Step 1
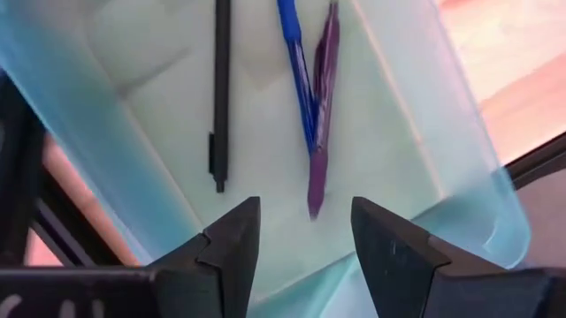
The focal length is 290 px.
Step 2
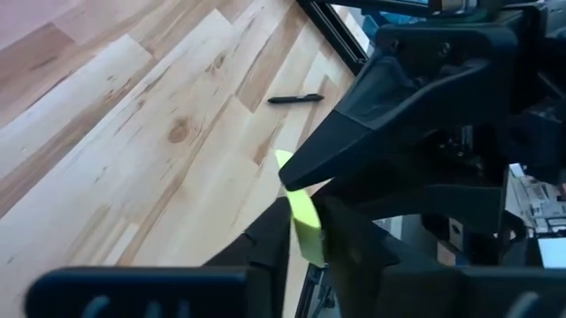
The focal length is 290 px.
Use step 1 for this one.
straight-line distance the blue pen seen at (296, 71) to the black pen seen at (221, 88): 52 mm.
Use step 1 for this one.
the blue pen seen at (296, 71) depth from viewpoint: 191 mm.
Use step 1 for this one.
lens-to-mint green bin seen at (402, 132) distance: 206 mm.
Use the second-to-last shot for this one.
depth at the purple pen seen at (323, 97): 192 mm.
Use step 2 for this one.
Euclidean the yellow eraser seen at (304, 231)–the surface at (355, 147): 35 mm.
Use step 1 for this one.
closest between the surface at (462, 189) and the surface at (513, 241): The surface at (513, 241).
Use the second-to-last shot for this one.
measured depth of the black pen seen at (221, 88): 195 mm.
